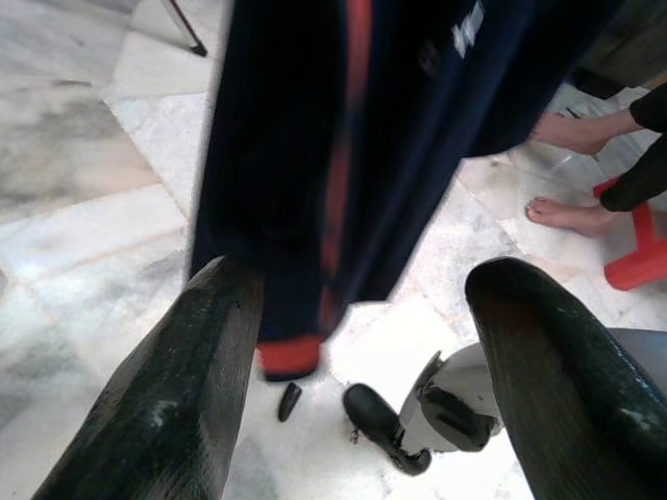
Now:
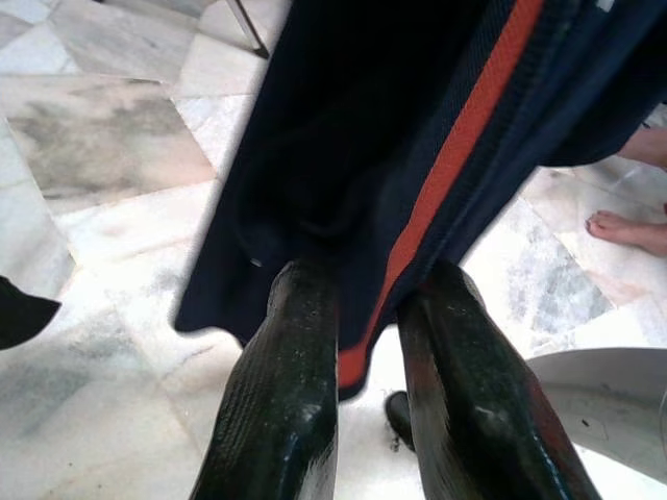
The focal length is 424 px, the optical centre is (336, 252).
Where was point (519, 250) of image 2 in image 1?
[464, 239]
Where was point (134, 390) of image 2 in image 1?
[82, 407]
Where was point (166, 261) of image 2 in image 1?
[109, 272]
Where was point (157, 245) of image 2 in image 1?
[99, 255]
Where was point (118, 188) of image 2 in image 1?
[51, 197]
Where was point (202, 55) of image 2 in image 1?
[136, 54]
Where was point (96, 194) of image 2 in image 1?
[26, 205]
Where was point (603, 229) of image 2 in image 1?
[540, 214]
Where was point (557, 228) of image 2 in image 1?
[498, 215]
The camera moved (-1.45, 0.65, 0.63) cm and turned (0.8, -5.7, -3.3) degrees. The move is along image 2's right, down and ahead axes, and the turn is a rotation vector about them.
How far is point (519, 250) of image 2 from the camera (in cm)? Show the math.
In image 1: (464, 239)
Lens distortion: small
With the camera's turn undone = (464, 239) rotated by (-0.8, 5.7, 3.3) degrees = (512, 253)
Parallax in x = 512 - 519 = -7 px, too small to triangulate
Depth by eye ≈ 99.6 cm
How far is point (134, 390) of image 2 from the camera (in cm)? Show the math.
In image 1: (82, 407)
Lens distortion: small
With the camera's turn undone = (82, 407) rotated by (-0.8, 5.7, 3.3) degrees = (127, 392)
Parallax in x = 127 - 134 = -7 px, too small to triangulate
Depth by eye ≈ 66.7 cm
